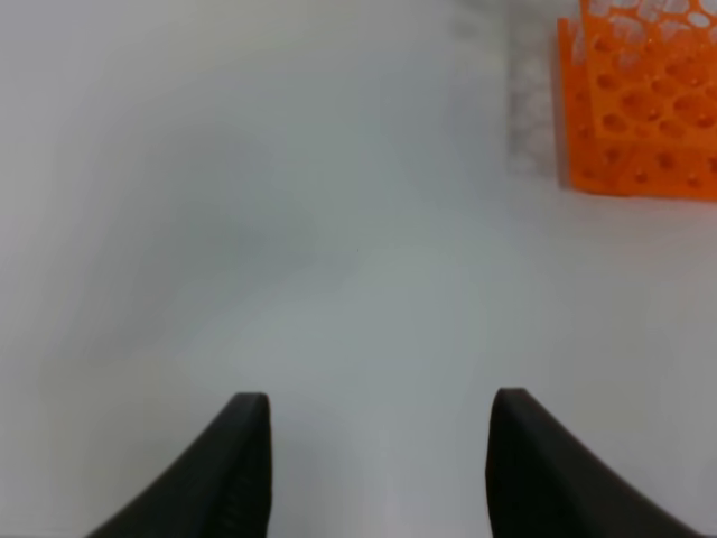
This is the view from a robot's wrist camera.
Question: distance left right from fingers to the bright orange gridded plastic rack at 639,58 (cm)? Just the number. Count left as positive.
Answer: -18.3

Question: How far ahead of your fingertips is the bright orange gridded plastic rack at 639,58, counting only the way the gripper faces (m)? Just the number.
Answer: 0.375

